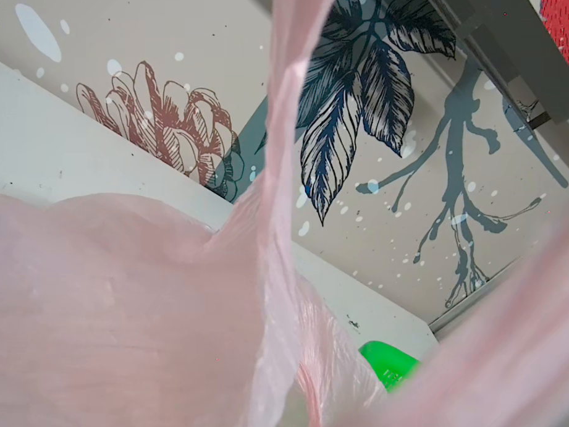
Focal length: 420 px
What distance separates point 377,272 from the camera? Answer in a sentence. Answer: It's roughly 868 mm from the lens.
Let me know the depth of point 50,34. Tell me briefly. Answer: Close to 490 mm.
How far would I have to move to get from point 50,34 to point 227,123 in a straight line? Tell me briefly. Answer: Approximately 249 mm.
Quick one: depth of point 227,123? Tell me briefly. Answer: Depth: 618 mm.
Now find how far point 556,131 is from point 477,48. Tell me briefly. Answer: Estimated: 358 mm.
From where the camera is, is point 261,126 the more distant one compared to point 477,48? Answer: yep
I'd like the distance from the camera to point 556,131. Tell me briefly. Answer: About 758 mm.
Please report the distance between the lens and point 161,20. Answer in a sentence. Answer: The depth is 524 mm.
